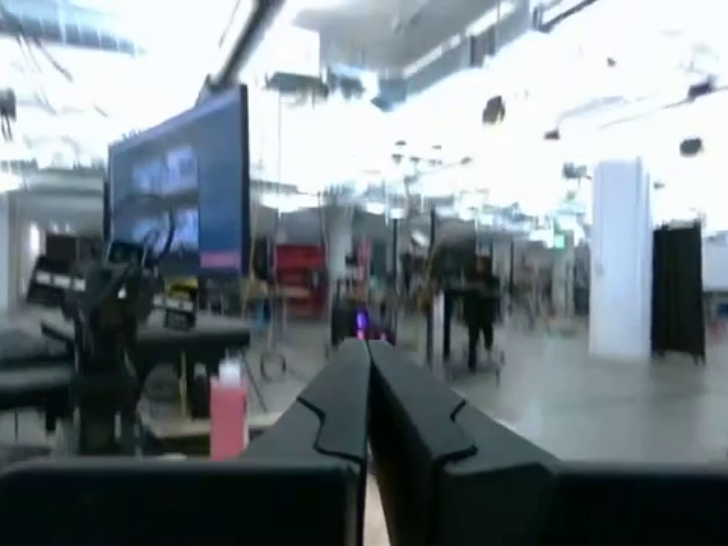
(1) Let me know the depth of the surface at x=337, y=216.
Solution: 551.5 centimeters.
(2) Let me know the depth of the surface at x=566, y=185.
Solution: 593.4 centimeters.
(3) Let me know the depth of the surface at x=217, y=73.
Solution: 467.4 centimeters.
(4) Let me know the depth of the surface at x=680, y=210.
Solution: 558.8 centimeters.
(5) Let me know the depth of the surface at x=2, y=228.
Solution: 442.9 centimeters.
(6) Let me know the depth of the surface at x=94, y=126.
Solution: 448.6 centimeters.
